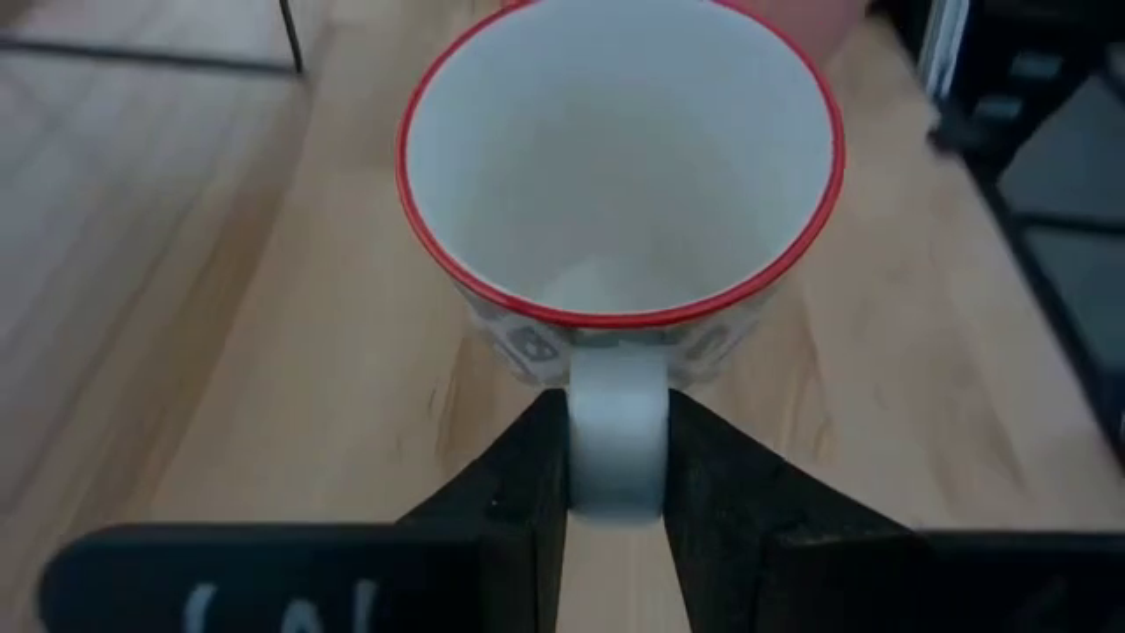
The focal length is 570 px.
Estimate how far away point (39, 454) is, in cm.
22.9
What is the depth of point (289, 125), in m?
0.354
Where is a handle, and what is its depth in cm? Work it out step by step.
Location: (619, 375)
Opposite edges: (617, 347), (617, 519)
Span in the image = 519 - 347 = 172 px
Physical span ≈ 2.9 cm
Distance from the camera = focal length * physical span / span in the image = 570 * 2.9 / 172 = 9.6 cm
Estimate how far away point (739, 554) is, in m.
0.066
